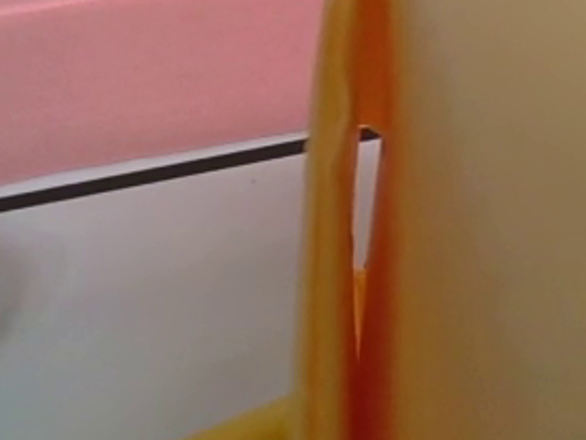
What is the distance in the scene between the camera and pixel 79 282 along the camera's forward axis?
0.160 meters

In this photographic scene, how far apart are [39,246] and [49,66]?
0.035 meters

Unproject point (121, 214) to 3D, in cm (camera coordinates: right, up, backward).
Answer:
(-3.4, 0.1, -16.9)

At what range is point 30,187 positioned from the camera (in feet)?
0.573

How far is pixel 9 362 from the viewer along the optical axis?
151 mm

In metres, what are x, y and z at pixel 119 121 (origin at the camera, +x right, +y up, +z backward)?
(-0.034, 0.020, -0.168)

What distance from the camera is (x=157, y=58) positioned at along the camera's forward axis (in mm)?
158

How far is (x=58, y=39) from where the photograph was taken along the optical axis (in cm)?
15.1

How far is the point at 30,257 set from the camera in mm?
164

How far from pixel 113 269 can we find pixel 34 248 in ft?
0.056

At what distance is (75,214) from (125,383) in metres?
0.040

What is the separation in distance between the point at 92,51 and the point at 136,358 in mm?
56

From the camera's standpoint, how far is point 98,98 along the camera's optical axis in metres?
0.163

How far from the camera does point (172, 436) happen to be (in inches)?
5.53

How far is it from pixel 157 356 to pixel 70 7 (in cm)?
6.3

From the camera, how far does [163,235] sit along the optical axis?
0.165 metres

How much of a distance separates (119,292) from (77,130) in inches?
1.35

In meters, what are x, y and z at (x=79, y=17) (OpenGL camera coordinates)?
(-0.038, 0.036, -0.148)
